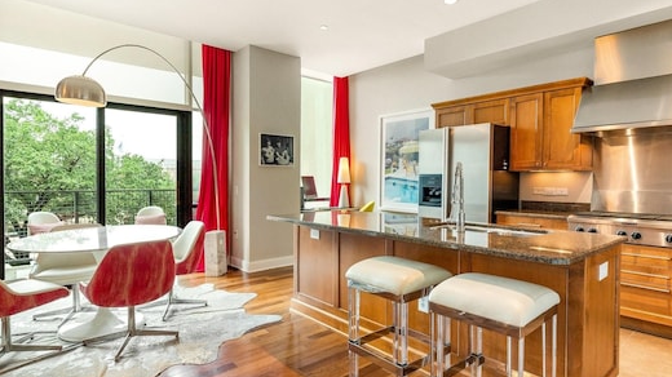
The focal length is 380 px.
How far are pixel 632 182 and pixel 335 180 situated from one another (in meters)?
4.30

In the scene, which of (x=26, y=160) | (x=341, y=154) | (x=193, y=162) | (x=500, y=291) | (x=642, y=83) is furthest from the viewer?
(x=341, y=154)

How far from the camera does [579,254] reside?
1.62 m

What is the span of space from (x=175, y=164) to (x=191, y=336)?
2.98m

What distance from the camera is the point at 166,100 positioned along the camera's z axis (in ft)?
17.1

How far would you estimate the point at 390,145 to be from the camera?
614 cm

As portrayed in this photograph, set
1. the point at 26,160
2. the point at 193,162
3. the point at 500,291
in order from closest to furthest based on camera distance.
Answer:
the point at 500,291
the point at 26,160
the point at 193,162

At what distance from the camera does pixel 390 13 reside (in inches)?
160

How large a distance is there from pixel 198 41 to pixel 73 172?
2.21 metres

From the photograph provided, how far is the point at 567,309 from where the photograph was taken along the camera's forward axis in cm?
184

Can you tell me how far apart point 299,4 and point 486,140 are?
8.09ft

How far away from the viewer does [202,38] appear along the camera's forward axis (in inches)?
193

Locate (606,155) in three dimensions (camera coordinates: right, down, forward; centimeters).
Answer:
(277, -34, 376)

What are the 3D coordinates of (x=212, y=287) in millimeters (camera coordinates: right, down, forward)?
(-1423, 1145, 4485)

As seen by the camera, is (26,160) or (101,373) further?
(26,160)

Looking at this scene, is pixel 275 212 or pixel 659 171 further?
pixel 275 212

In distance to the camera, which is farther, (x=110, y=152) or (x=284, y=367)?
(x=110, y=152)

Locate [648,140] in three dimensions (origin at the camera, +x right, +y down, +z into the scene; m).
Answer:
(2.97, -0.46, 3.48)

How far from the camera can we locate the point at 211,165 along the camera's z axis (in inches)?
211

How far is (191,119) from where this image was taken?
5437 mm

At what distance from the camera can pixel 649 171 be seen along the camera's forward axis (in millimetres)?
3482

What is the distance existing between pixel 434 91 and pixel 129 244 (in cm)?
441

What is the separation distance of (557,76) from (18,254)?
6.31 metres
